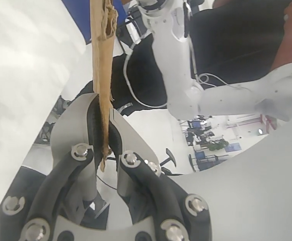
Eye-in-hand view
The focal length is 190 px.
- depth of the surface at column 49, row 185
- 6.9 cm
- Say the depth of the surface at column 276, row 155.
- 36.7 cm
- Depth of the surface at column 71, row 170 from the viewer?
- 7.8 cm
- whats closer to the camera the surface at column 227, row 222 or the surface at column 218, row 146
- the surface at column 227, row 222
